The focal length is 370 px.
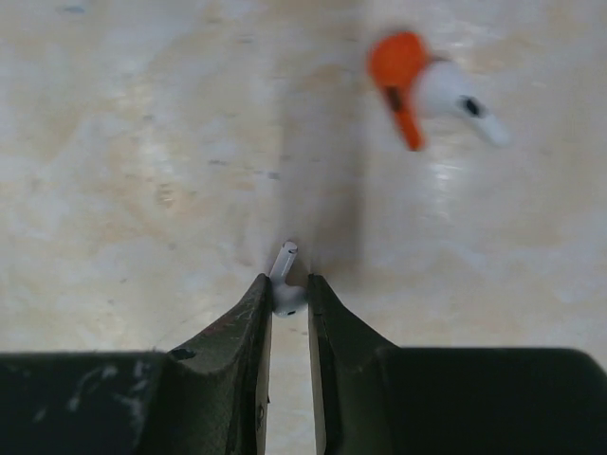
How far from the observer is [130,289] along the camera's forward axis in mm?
167

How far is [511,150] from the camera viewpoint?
115 mm

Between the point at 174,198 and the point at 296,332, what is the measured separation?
0.079m

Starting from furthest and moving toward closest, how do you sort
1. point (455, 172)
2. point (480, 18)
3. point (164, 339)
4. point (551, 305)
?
1. point (164, 339)
2. point (551, 305)
3. point (455, 172)
4. point (480, 18)

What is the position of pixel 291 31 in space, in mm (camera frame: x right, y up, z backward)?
(-3, 57, -106)

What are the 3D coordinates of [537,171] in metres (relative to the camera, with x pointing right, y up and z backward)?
(0.075, 0.019, -0.117)

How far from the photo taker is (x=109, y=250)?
0.157 m

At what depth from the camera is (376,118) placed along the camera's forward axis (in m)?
0.115

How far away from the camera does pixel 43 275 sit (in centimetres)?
17.0

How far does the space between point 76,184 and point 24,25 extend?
0.176 ft

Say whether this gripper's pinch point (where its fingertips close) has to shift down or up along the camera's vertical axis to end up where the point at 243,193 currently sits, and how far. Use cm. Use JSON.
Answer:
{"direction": "up", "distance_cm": 3.3}

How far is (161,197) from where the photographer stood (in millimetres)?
140

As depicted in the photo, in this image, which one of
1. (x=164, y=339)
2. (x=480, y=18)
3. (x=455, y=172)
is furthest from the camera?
(x=164, y=339)

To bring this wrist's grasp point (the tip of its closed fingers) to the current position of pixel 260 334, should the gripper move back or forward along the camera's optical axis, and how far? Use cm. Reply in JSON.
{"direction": "back", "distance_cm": 5.8}

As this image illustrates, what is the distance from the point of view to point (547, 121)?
0.110m

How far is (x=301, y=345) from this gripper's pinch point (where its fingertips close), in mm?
40

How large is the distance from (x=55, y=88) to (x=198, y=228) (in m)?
0.067

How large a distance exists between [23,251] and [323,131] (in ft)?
0.474

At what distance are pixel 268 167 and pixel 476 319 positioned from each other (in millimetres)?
104

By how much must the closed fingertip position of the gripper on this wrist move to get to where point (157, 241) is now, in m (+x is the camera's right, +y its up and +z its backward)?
(-0.055, 0.016, -0.002)

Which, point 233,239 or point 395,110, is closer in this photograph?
point 395,110

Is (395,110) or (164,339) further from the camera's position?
(164,339)

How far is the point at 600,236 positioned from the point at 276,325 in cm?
12.8

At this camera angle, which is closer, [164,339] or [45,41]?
[45,41]

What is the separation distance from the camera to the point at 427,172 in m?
0.122

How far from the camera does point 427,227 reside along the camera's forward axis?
13.3 centimetres

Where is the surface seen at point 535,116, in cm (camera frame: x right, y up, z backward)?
(6.9, 3.4, -10.9)
